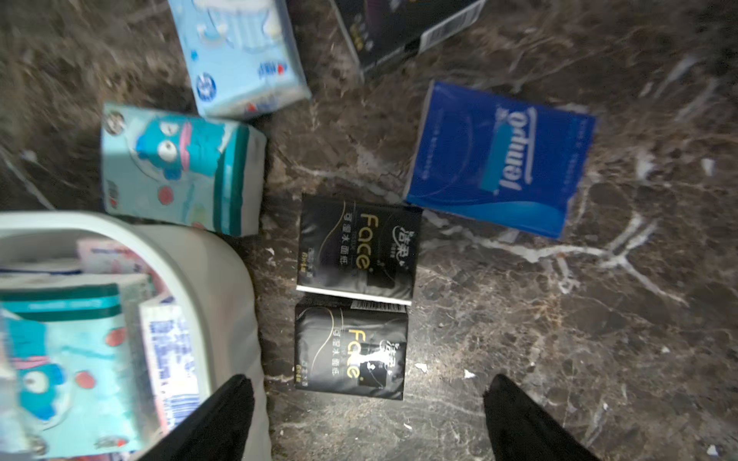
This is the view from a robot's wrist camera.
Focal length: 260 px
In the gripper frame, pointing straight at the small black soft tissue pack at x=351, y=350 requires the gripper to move down.
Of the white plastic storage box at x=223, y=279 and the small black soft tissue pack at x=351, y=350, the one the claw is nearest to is the small black soft tissue pack.
